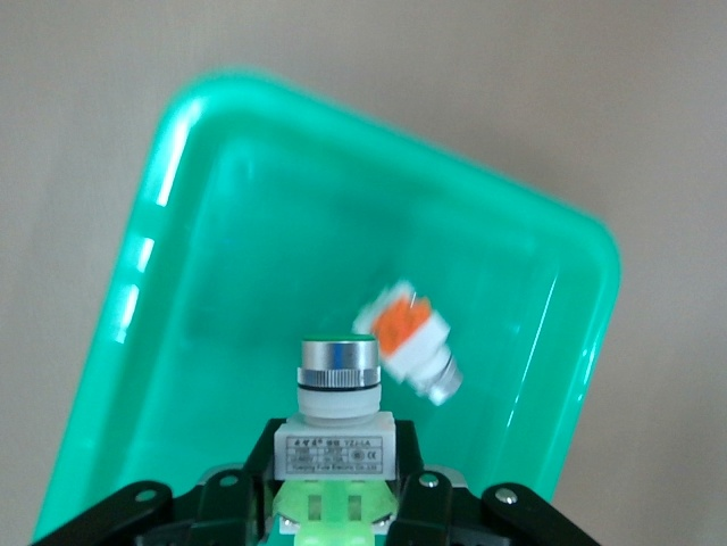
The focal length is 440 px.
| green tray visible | Yes. |
